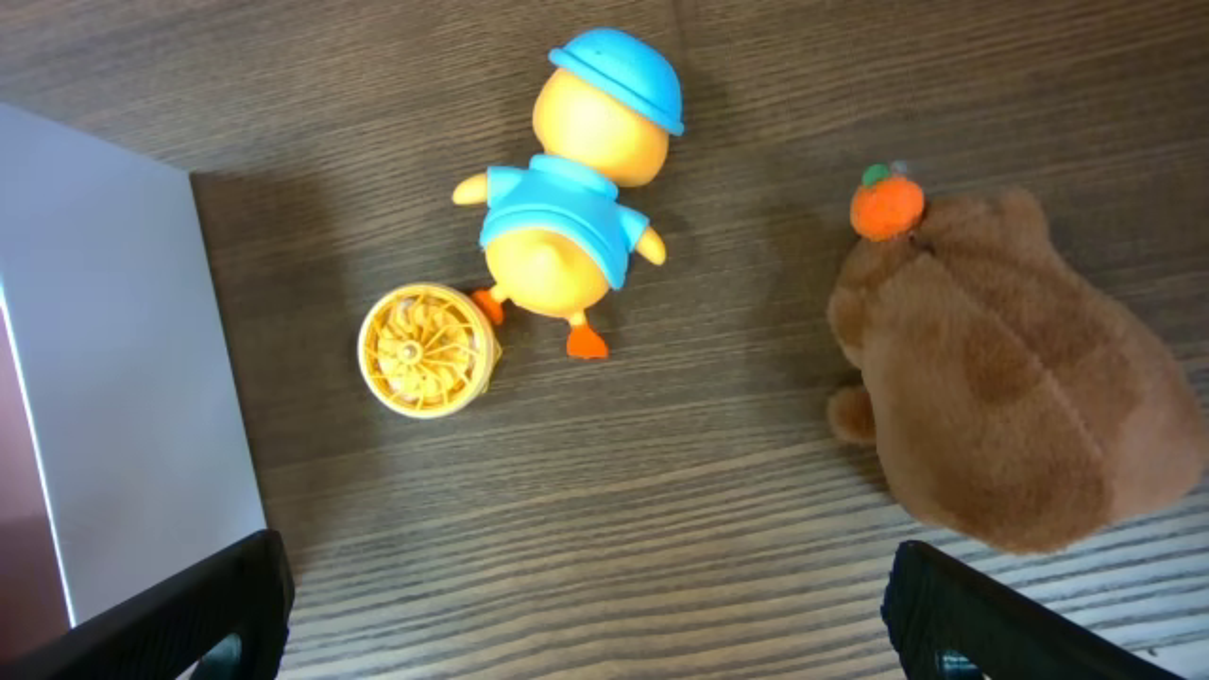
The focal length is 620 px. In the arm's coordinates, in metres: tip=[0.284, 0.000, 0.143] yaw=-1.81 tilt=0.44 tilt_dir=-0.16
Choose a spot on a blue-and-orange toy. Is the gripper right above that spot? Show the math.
Blue-and-orange toy: at (560, 238)
Going straight down, the gripper lands at: (613, 428)
Gap right in the image ≈ -0.017 m
Gap up in the image ≈ 0.069 m
Image right, in the arm's axes = (cos(yaw), sin(yaw)) = (cos(-1.81), sin(-1.81)) = (-0.237, -0.972)
Image up, in the arm's axes = (-sin(yaw), cos(yaw)) = (0.972, -0.237)
Move = gap right × image right + gap up × image up = -0.017 × (-0.237, -0.972) + 0.069 × (0.972, -0.237) = (0.071, 0.000) m
Target = tip + move = (0.284, 0.000) + (0.071, 0.000) = (0.355, 0.000) m
Length of the move = √(0.071² + 0.000²) = 0.071 m
Lined up (within 0.02 m)? 0.071 ≥ 0.02, so no
